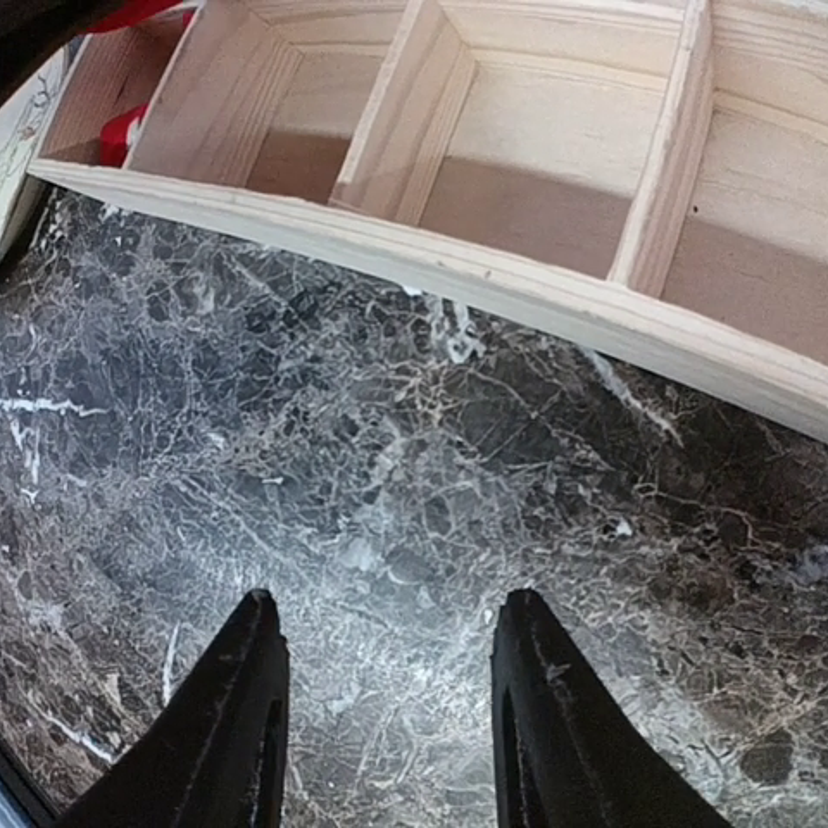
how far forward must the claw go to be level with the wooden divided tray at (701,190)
Roughly 9.5 cm.
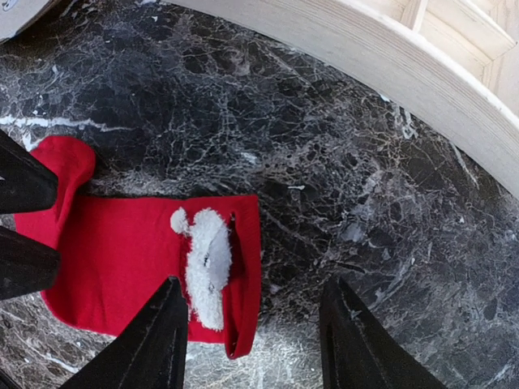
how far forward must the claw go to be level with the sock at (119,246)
Roughly 4.6 cm.
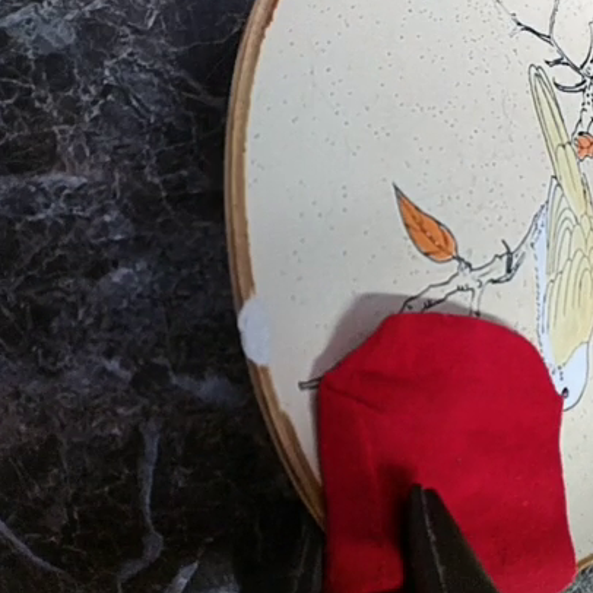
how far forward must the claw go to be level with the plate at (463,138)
Roughly 5.9 cm.
